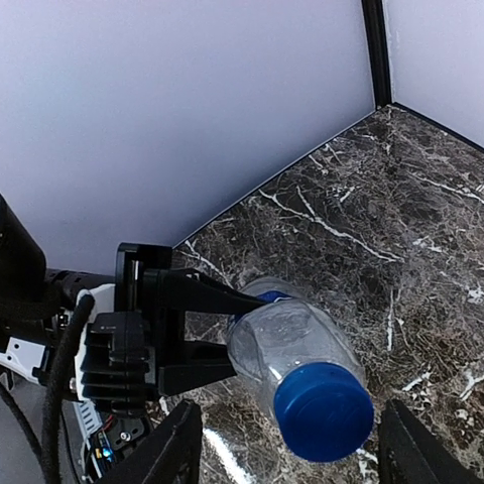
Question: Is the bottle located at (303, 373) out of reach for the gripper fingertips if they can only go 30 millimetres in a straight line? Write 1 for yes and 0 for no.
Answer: 0

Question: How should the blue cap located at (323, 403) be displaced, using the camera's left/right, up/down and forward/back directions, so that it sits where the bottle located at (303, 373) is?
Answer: 6 millimetres to the left; 7 millimetres up; 8 millimetres forward

